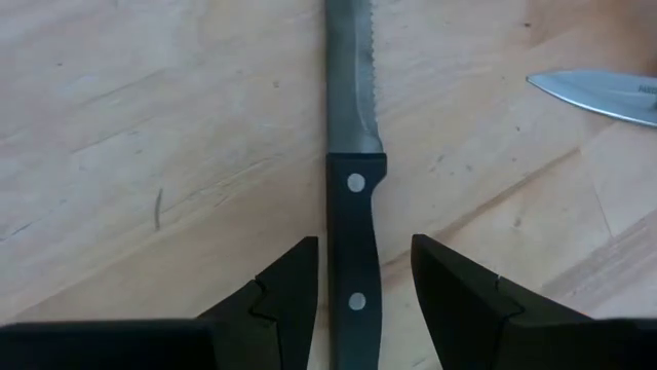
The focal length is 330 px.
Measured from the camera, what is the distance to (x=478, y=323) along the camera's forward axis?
2.57 inches

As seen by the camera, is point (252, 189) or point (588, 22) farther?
point (588, 22)

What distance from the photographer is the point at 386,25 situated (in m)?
0.12

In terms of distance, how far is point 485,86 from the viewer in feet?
0.43

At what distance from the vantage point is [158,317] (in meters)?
0.11

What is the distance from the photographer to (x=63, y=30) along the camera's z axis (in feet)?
0.32

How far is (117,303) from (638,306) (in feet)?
0.73

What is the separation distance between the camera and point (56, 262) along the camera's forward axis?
0.10m

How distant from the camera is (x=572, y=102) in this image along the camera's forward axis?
0.458 ft

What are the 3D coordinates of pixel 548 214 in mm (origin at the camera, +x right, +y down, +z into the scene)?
(93, 11, 141)

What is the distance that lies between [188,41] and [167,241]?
0.06m

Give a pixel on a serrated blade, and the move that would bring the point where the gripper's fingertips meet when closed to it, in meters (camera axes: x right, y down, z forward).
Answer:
(353, 93), offset (-0.003, -0.051, 0.002)

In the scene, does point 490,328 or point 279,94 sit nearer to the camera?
point 490,328

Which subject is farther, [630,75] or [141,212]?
[630,75]

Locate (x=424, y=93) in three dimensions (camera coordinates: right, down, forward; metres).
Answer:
(0.035, -0.036, 0.125)

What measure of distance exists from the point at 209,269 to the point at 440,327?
0.07 metres

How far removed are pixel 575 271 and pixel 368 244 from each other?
10.4 centimetres

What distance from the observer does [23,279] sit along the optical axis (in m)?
0.10
